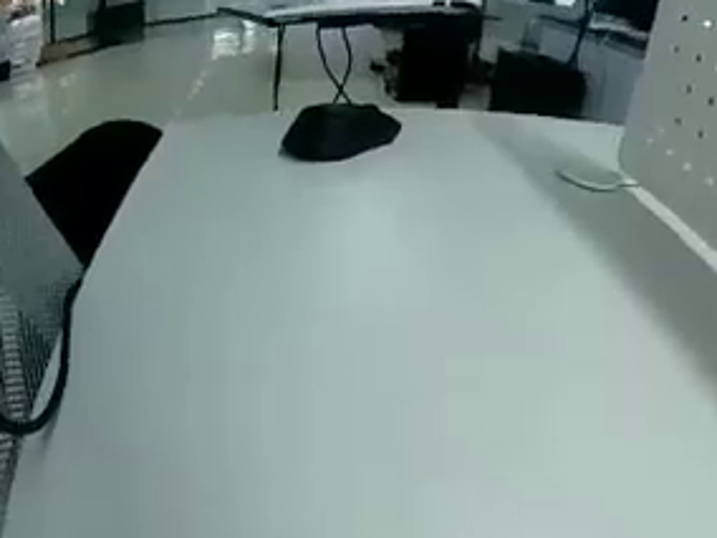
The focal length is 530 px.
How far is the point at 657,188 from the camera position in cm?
35.4

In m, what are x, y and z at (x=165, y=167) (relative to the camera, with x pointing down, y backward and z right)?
(-0.084, -0.403, -0.155)

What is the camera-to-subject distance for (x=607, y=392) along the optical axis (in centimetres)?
19.9

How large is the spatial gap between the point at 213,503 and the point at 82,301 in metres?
0.150

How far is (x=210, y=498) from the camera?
158mm

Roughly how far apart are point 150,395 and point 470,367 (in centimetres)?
13.1

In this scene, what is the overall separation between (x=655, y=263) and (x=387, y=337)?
0.606ft

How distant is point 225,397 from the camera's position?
0.645 ft

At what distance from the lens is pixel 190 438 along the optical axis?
0.588ft

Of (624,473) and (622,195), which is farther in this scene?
(622,195)

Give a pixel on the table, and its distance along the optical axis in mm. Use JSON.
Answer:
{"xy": [387, 390], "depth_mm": 200}

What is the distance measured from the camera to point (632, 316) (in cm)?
24.4

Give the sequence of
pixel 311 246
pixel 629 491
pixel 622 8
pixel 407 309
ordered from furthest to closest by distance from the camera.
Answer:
pixel 622 8 → pixel 311 246 → pixel 407 309 → pixel 629 491

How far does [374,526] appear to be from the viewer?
0.490ft

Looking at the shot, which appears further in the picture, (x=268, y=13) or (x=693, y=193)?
(x=268, y=13)

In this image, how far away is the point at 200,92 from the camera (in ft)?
11.890

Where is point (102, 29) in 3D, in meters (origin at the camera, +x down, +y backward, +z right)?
(-2.787, -5.109, -2.963)

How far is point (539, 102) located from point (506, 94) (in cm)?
25.1
